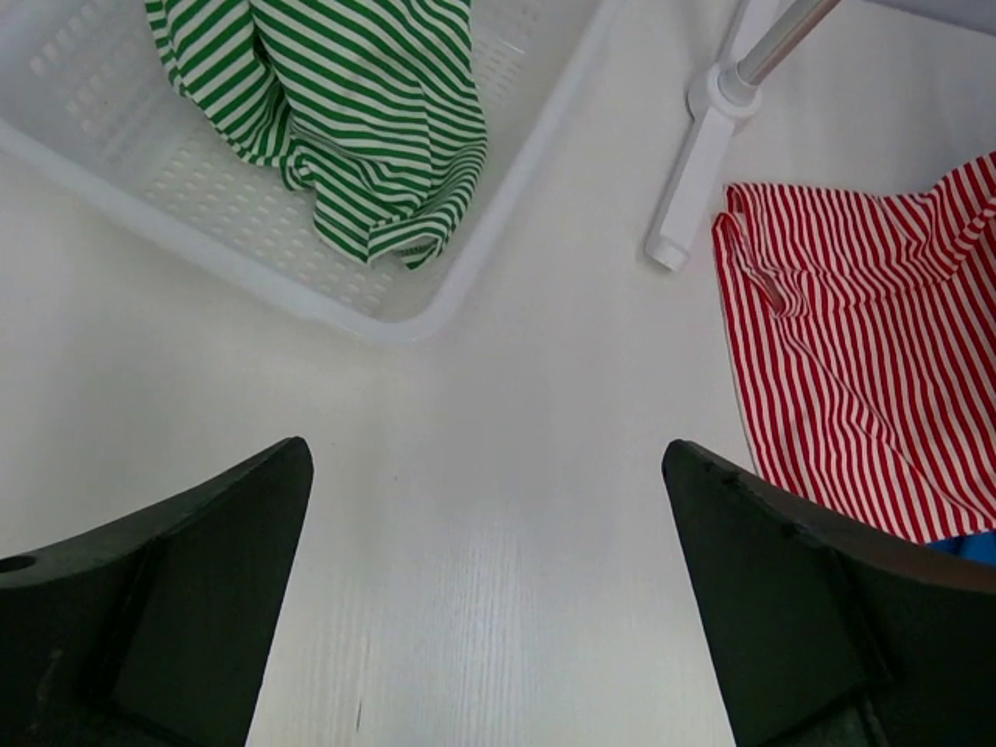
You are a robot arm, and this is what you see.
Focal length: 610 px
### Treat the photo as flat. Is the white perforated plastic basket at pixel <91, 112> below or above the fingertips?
above

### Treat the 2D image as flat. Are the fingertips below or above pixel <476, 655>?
above

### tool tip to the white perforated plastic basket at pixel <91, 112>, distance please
353 millimeters

